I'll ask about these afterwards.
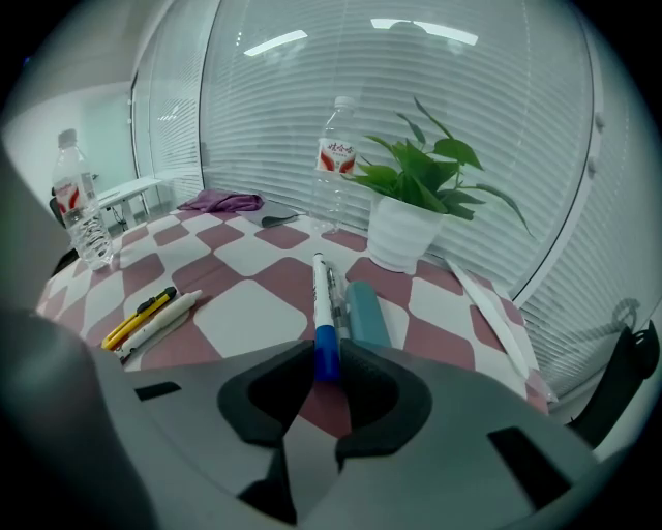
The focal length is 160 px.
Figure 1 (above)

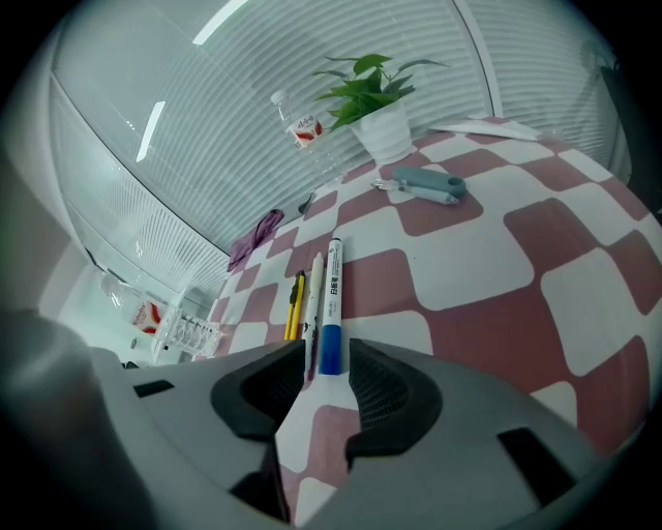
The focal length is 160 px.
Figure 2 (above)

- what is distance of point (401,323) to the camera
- ~10.6 cm
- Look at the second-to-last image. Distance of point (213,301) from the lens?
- ~13.4 cm
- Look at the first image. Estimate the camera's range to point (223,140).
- ~39.2 cm
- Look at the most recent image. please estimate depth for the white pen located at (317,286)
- ~16.7 cm
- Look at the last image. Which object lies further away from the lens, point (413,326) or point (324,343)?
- point (324,343)
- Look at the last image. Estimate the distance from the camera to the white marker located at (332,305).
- ~13.3 cm
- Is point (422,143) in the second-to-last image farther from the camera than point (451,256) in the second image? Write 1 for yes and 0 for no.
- 1
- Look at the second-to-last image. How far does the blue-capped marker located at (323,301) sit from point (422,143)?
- ~26.8 cm
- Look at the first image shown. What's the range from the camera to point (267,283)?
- ~16.8 cm
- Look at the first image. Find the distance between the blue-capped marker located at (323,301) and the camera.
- ~14.0 cm
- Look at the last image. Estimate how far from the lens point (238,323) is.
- ~23.6 cm
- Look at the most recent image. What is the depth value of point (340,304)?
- ~13.8 cm
